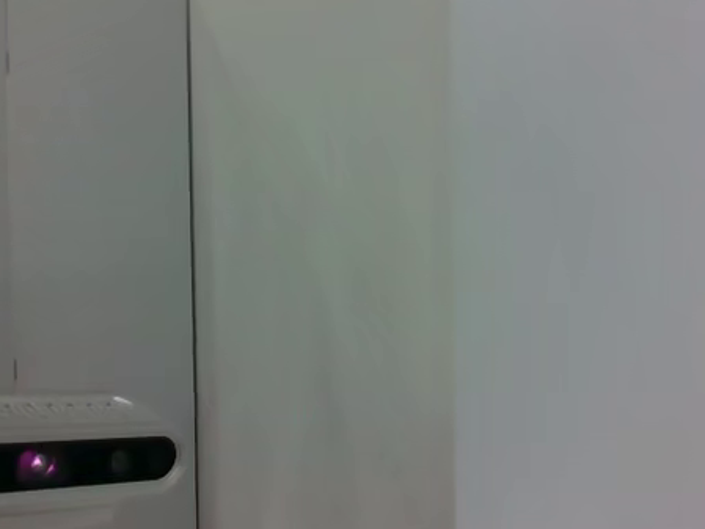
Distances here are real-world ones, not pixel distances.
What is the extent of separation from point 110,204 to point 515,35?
1.333 m

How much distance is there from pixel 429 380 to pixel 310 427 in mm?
380

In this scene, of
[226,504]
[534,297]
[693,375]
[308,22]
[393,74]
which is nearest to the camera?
[693,375]

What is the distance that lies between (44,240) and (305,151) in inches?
27.64

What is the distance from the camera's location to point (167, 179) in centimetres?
193.8

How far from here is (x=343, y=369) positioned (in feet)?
4.336

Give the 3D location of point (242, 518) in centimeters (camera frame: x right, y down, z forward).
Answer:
(-20.1, 46.5, 173.1)

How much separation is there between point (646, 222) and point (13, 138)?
4.897 feet

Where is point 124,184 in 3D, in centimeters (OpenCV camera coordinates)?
(-45.9, -16.2, 190.7)

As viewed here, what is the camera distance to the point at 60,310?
1.875 meters

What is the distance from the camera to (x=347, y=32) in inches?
50.04

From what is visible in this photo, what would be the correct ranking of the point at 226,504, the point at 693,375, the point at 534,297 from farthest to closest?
the point at 226,504 → the point at 534,297 → the point at 693,375

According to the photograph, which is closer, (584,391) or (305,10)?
(584,391)

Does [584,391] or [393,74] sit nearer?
[584,391]

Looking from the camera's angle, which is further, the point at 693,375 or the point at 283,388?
the point at 283,388

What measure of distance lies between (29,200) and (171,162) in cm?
29.0

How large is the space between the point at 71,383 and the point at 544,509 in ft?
4.493

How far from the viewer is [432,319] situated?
1.095m

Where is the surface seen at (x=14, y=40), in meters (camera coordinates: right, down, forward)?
(-0.645, -0.429, 1.815)

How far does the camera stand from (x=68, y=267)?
73.88 inches

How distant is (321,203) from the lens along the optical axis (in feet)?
4.489

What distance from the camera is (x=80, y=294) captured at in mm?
1888

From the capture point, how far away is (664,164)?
0.584m
